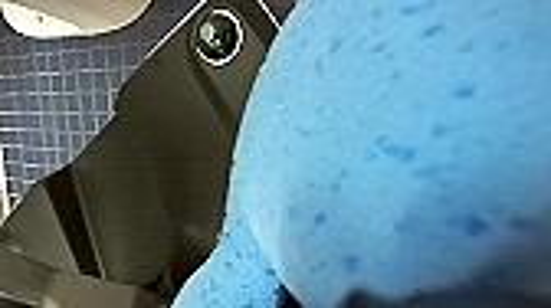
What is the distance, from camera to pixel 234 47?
0.931ft

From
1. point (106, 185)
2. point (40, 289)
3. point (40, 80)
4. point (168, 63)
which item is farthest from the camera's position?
point (40, 80)

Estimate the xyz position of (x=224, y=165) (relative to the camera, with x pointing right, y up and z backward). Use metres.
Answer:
(-0.046, -0.009, -0.306)

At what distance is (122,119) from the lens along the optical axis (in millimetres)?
357

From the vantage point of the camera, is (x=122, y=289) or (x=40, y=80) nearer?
(x=122, y=289)

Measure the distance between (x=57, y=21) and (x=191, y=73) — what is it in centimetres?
54.1

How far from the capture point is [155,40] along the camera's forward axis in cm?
62.8

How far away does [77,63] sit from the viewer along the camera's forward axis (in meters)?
0.713

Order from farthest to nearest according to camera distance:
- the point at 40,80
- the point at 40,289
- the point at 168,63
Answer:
the point at 40,80, the point at 168,63, the point at 40,289

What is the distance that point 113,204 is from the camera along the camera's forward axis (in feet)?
1.384

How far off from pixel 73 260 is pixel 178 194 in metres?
0.223

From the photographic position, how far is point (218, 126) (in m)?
0.305

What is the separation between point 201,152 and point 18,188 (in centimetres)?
88.8

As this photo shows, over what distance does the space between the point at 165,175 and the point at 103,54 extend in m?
0.513

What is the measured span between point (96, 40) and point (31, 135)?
366 mm

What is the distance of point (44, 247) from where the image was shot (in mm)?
439

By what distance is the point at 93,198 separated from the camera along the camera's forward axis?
44.5 centimetres

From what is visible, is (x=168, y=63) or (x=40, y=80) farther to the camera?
(x=40, y=80)

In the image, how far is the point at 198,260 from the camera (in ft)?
0.993

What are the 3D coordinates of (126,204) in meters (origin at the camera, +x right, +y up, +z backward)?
(-0.202, -0.069, -0.408)

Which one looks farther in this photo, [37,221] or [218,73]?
[37,221]

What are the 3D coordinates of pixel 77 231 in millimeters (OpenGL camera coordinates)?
(-291, -113, -434)

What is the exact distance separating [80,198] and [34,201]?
65 millimetres
